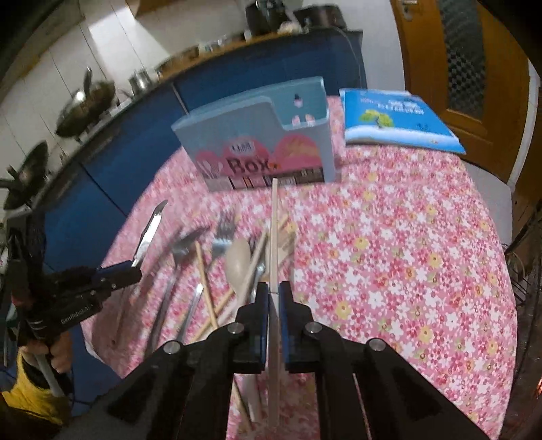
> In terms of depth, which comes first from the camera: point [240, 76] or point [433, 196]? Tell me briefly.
Point [433, 196] is in front.
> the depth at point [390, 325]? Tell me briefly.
About 124 mm from the camera.
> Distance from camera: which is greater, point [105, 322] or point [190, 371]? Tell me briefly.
That's point [105, 322].
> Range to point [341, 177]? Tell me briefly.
Depth: 250 mm.
